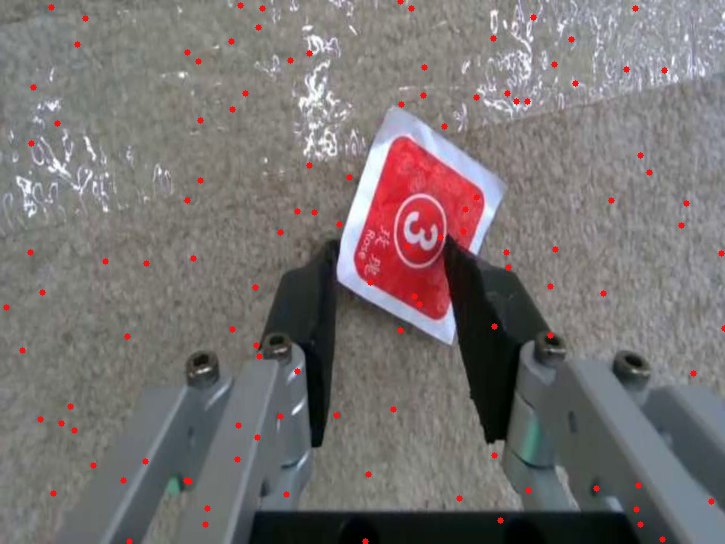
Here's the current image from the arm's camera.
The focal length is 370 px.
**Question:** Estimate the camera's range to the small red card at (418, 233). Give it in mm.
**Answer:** approx. 148 mm

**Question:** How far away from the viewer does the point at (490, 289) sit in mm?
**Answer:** approx. 103 mm

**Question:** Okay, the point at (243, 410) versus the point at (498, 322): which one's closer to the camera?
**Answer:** the point at (243, 410)

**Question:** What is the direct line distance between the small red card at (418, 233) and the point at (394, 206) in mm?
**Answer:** approx. 13 mm

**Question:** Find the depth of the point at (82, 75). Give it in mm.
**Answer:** approx. 119 mm

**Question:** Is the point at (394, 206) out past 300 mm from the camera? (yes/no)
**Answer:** no

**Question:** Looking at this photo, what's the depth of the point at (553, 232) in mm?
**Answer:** approx. 164 mm

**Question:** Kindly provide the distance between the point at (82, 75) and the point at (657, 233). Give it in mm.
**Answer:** approx. 242 mm

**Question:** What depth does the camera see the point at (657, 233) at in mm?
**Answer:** approx. 176 mm

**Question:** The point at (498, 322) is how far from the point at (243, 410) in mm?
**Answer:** approx. 63 mm

